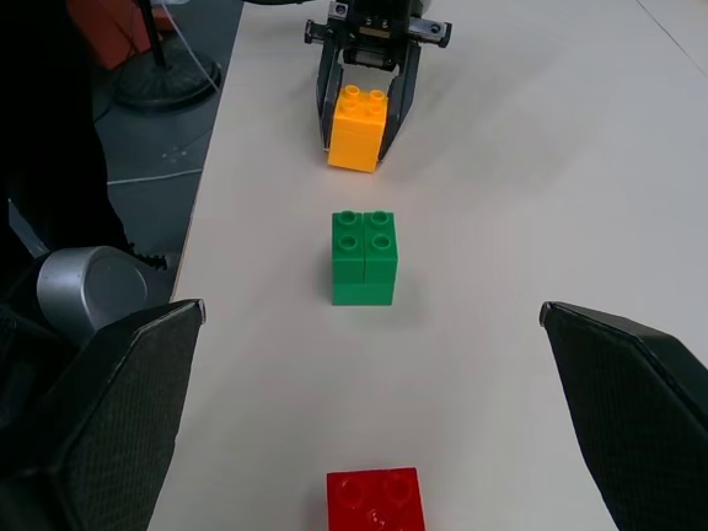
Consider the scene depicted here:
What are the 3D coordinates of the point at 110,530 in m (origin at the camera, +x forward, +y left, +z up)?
(0.059, 0.031, -0.033)

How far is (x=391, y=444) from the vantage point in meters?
0.200

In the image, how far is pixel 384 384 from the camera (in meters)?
0.218

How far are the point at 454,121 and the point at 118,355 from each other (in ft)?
1.054

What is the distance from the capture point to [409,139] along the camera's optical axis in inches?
13.10

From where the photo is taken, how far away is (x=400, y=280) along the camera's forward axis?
256 millimetres

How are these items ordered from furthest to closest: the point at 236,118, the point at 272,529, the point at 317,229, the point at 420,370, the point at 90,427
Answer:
the point at 236,118, the point at 317,229, the point at 420,370, the point at 272,529, the point at 90,427

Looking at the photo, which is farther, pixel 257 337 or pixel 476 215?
pixel 476 215

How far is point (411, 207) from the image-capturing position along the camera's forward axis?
291 mm

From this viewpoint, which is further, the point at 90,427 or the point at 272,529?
the point at 272,529

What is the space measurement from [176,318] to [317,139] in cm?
26.3

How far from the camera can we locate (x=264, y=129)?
1.108 ft

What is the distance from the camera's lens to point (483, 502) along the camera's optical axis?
0.185 metres

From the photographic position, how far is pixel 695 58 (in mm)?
418

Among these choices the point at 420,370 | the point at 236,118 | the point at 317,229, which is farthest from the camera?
the point at 236,118

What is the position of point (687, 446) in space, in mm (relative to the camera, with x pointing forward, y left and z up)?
(61, -42, -23)

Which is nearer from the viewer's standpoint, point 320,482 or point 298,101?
point 320,482

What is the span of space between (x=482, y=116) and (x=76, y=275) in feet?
1.066

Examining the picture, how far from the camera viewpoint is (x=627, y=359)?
7.3 centimetres

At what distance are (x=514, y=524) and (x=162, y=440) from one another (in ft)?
0.501

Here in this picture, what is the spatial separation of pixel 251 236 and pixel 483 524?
0.592ft

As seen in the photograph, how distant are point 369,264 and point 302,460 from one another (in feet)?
0.286

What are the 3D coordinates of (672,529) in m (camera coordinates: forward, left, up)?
(0.064, -0.042, -0.035)
